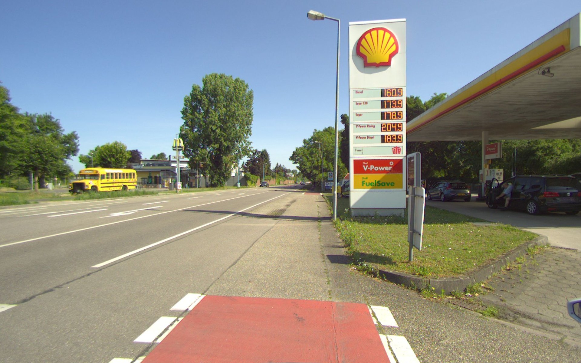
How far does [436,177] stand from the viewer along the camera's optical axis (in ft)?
135

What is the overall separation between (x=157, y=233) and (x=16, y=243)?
8.88 ft

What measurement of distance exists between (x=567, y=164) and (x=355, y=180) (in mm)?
28509

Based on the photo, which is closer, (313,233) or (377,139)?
(313,233)

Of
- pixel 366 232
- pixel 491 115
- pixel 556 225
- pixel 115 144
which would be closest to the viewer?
pixel 366 232

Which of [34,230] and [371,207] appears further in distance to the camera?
[371,207]

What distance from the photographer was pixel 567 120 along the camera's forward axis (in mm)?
20371

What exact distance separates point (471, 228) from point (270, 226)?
18.6 feet

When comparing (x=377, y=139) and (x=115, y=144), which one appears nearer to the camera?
(x=377, y=139)

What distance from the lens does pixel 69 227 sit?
8288 millimetres

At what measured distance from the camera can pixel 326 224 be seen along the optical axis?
961 cm

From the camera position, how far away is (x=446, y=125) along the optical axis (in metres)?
20.1

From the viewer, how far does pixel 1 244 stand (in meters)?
6.11

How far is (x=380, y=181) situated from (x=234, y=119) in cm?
6316

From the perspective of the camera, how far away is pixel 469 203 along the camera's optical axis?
16374 mm

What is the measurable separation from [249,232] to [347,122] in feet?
18.1

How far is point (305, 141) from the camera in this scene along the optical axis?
62.0 metres

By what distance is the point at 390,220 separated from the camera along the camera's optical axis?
32.8 ft

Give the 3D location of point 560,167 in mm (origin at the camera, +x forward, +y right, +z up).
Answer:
(28758, 25890, 1533)

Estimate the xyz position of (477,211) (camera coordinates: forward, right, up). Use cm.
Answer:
(1288, 799, -115)

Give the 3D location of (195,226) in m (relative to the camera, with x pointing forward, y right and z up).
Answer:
(8.68, -2.84, -1.21)

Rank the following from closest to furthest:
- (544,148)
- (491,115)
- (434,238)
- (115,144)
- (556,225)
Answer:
1. (434,238)
2. (556,225)
3. (491,115)
4. (544,148)
5. (115,144)

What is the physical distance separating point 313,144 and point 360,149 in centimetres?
5487
